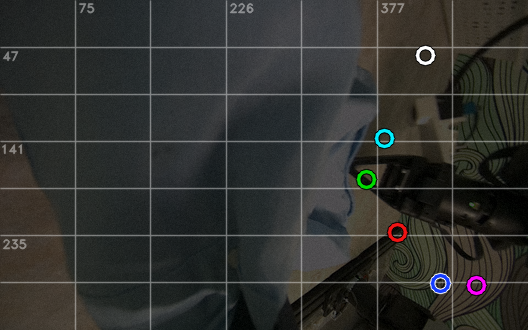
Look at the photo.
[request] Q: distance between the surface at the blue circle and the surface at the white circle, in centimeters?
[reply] 64.6 centimeters
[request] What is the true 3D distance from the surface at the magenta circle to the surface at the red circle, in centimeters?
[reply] 21.1 centimeters
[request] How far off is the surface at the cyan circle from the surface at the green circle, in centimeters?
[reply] 13.9 centimeters
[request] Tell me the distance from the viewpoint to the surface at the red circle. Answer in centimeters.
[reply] 62.2 centimeters
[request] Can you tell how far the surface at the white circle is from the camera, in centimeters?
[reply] 33.8 centimeters
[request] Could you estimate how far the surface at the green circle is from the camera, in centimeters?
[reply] 25.1 centimeters
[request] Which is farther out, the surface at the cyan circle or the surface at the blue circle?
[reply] The surface at the blue circle
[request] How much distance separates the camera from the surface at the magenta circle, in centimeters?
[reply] 52.5 centimeters
